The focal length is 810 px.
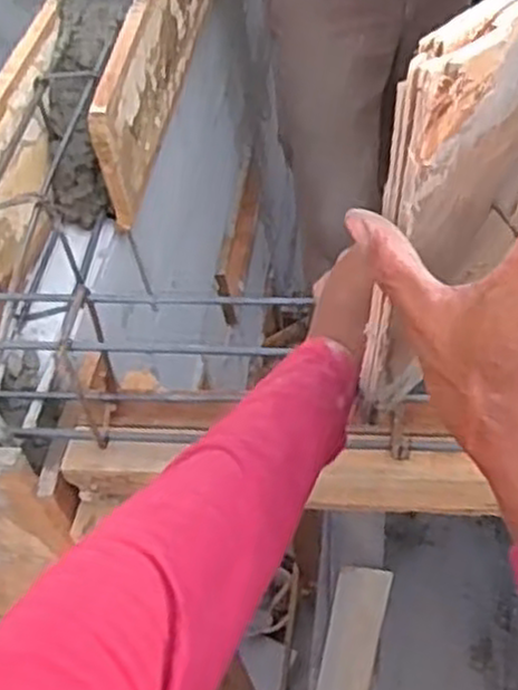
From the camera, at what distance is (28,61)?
90.5 centimetres

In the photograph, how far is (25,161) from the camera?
0.92 metres

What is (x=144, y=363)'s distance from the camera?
1.10m

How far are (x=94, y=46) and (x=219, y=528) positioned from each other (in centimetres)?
71.1

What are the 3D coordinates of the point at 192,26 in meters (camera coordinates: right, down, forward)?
(-0.095, -0.463, 1.149)

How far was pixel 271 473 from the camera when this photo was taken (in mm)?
446

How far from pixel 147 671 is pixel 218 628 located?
0.04 metres

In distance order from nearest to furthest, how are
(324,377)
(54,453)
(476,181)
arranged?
(476,181)
(324,377)
(54,453)

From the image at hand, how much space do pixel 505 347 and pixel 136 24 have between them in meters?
0.75

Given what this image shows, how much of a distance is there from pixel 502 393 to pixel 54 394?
1.840 feet

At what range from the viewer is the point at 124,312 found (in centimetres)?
99.5

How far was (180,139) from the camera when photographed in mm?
1195

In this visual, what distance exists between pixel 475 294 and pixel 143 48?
2.393 ft

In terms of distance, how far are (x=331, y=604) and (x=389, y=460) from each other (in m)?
0.92

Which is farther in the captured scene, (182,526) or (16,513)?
(16,513)

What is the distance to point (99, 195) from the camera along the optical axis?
3.134 feet

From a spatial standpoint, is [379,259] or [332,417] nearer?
[379,259]

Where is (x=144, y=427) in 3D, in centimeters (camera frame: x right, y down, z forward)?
(-10.4, 7.3, 77.2)

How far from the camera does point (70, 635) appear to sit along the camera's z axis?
0.35 metres

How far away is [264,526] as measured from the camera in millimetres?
433

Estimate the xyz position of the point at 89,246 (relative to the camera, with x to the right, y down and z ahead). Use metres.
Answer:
(-0.186, -0.113, 0.910)

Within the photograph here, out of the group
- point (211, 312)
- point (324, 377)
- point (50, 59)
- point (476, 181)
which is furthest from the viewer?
point (211, 312)
